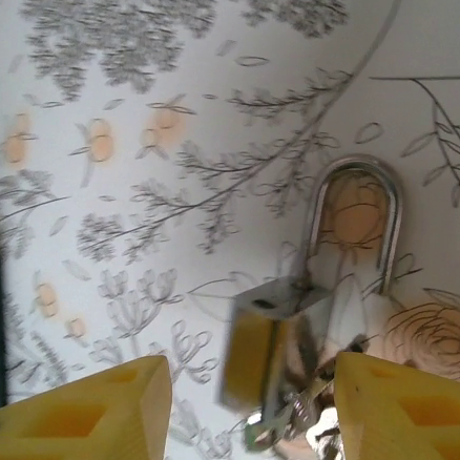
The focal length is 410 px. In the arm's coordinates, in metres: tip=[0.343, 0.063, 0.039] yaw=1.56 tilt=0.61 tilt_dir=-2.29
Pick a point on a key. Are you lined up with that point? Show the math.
Key: at (293, 434)
Going straight down, the gripper lands at: (257, 369)
Error right in the picture ≈ -0.001 m
Error up in the picture ≈ -0.029 m
Picture right, in the arm's axes = (cos(yaw), sin(yaw)) = (cos(1.56), sin(1.56)) = (0.011, 1.000)
Picture up, in the arm's axes = (-sin(yaw), cos(yaw)) = (-1.000, 0.011)
Move = error right · picture right + error up · picture up = -0.001 · (0.011, 1.000) + (-0.029) · (-1.000, 0.011) = (0.029, -0.001) m
New position = tip + move = (0.343, 0.063) + (0.029, -0.001) = (0.372, 0.062) m
Distance to move = √(0.029² + (-0.001)²) = 0.029 m
Lined up (within 0.02 m)? 0.029 ≥ 0.02, so no
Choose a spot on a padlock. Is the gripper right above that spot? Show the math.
Padlock: at (271, 354)
Going straight down, the gripper lands at: (257, 369)
Error right in the picture ≈ 0.004 m
Error up in the picture ≈ 0.004 m
Picture right, in the arm's axes = (cos(yaw), sin(yaw)) = (cos(1.56), sin(1.56)) = (0.011, 1.000)
Picture up, in the arm's axes = (-sin(yaw), cos(yaw)) = (-1.000, 0.011)
Move = error right · picture right + error up · picture up = 0.004 · (0.011, 1.000) + 0.004 · (-1.000, 0.011) = (-0.004, 0.004) m
New position = tip + move = (0.343, 0.063) + (-0.004, 0.004) = (0.339, 0.067) m
Distance to move = √((-0.004)² + 0.004²) = 0.006 m
Lined up (within 0.02 m)? 0.006 < 0.02, so yes
